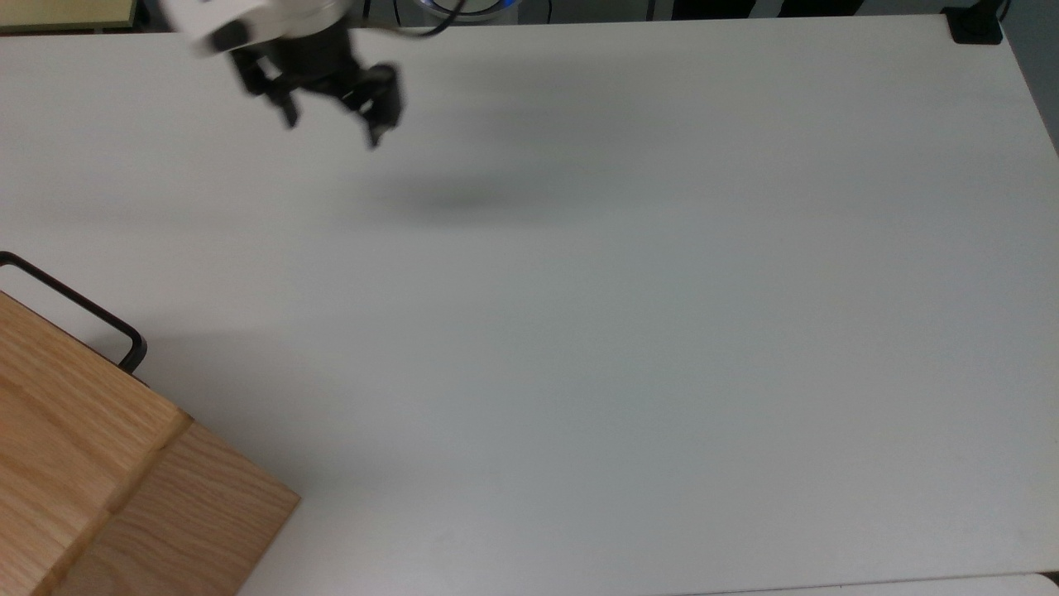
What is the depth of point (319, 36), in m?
0.554
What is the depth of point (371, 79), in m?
0.618
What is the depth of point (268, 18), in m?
0.513
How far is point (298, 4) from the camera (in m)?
0.510
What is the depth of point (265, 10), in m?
0.505
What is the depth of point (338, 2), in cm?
53.8
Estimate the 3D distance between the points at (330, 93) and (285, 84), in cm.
4.1
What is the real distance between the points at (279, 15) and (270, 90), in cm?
15.4
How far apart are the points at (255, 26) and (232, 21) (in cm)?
1.6
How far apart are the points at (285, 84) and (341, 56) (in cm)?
7.6
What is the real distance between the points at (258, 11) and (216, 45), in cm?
4.1
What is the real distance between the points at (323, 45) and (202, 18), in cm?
9.0
